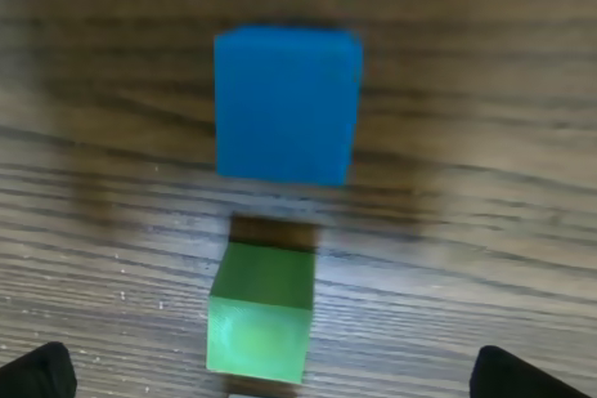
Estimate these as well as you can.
What is the separation between the fingertips and the green cube at (261, 300)?
=> 0.015 m.
How far from the tips of my gripper is the larger blue cube at (287, 68)?
Options: 0.065 m | 0.033 m
=> 0.065 m
